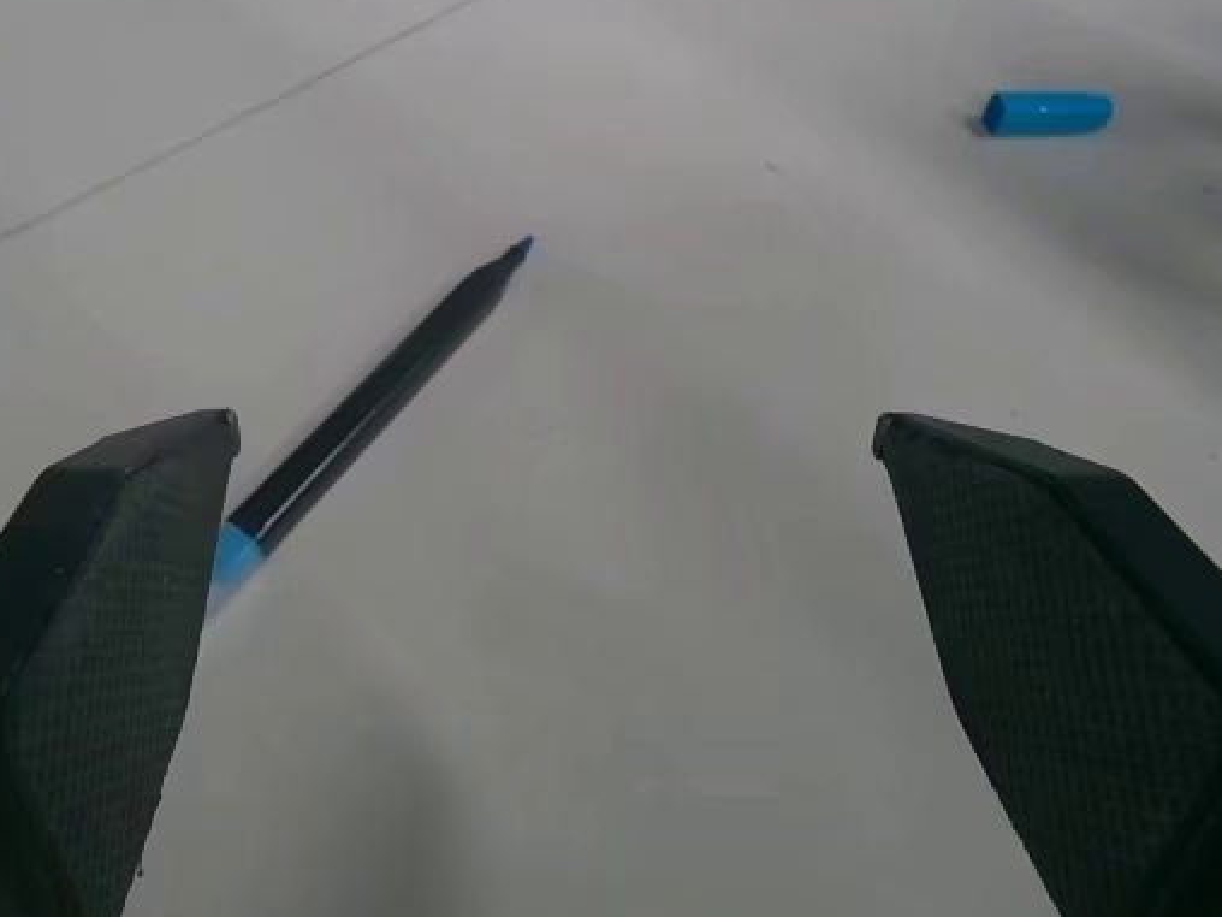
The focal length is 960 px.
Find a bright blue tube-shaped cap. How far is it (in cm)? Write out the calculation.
Position in the image: (1013, 114)
Edges: (982, 114), (1112, 114)
Apparent span = 1112 − 982 = 130 px
True span ≈ 3.4 cm
Distance from the camera = focal length × true span ÷ apparent span = 960 × 3.4 ÷ 130 = 25.1 cm
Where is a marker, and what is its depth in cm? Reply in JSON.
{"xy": [275, 506], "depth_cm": 18.9}
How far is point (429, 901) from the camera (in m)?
0.138
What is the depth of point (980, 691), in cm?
8.3
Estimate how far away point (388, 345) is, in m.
0.219
